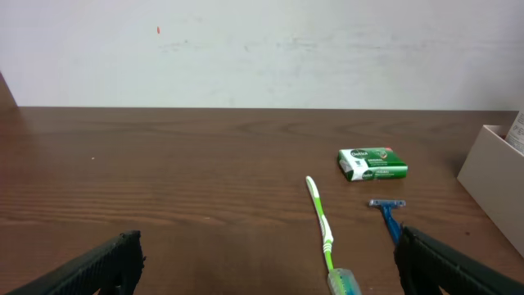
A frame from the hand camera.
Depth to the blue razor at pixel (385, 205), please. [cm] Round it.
Approximately 34 cm.
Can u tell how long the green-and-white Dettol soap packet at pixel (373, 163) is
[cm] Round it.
Approximately 9 cm.
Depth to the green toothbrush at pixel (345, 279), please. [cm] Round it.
Approximately 25 cm.
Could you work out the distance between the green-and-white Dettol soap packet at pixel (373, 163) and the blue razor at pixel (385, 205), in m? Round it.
Approximately 0.07 m.
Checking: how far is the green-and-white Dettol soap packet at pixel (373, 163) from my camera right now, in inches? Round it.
Approximately 15 in.
